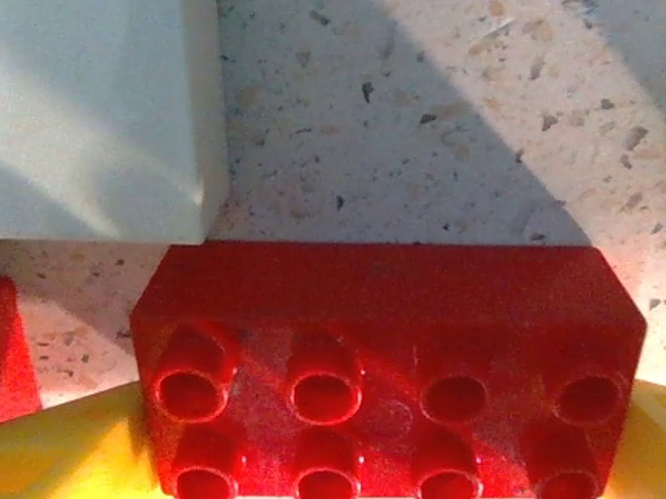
Is the white brick seen at (50,66) on the right-hand or left-hand side of the red brick seen at (389,375) in this picture? Left.
Is the red brick seen at (389,375) narrower than a width of 0.02 metres? Nope.
To reach the red brick seen at (389,375), which vertical direction in the picture must the white brick seen at (50,66) travel? Down.
